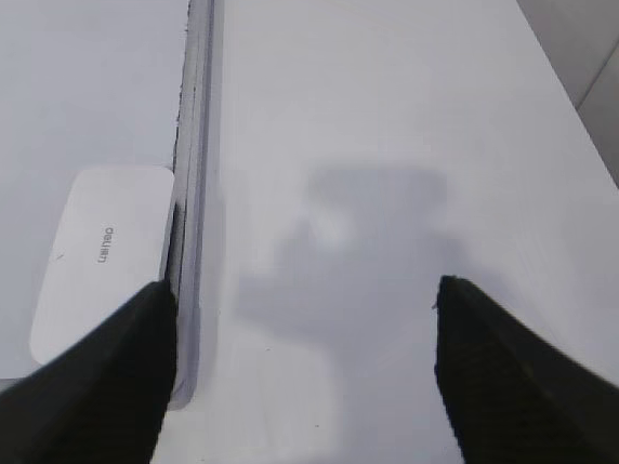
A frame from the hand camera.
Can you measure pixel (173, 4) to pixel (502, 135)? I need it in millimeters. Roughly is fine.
approx. 323 millimetres
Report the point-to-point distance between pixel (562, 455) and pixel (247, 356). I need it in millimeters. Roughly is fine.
approx. 263 millimetres
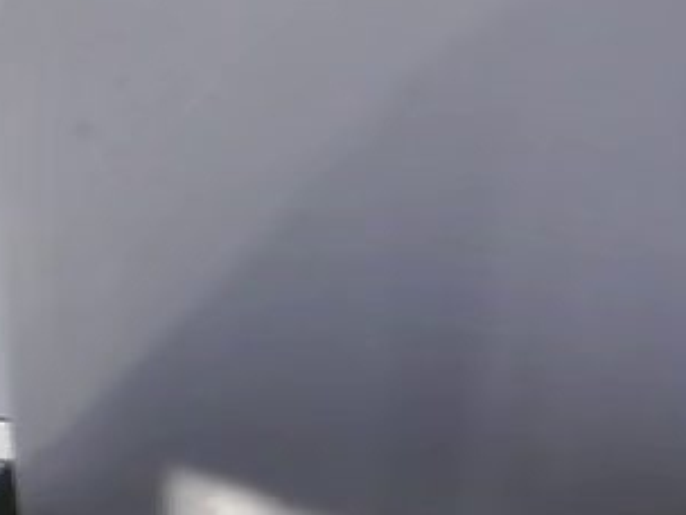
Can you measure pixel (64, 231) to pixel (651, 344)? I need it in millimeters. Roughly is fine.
approx. 48 millimetres
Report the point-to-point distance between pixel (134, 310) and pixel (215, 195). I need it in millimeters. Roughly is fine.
approx. 12 millimetres
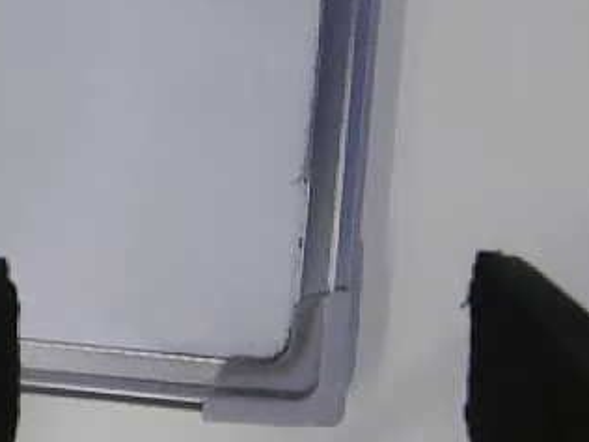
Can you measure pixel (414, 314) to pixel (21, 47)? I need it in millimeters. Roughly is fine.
approx. 169 millimetres
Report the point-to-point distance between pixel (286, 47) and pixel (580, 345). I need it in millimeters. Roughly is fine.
approx. 228 millimetres
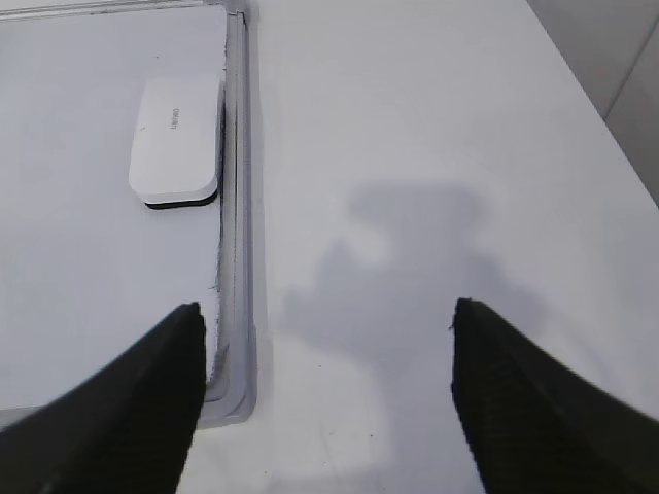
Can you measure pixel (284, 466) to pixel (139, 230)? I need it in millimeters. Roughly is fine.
approx. 197 millimetres
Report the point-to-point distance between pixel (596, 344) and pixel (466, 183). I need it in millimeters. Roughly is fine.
approx. 148 millimetres
